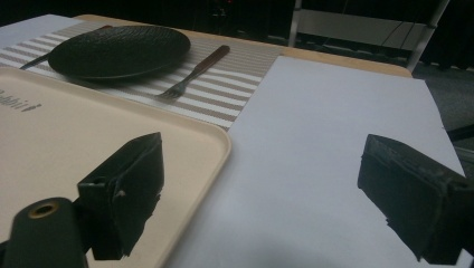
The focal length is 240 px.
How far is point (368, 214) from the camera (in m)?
0.191
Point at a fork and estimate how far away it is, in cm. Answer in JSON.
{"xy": [174, 92], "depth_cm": 32.4}
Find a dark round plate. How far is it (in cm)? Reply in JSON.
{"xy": [117, 53], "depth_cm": 40.3}
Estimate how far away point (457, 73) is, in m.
1.738
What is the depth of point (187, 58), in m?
0.407
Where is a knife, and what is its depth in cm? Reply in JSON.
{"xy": [30, 64], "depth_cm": 38.0}
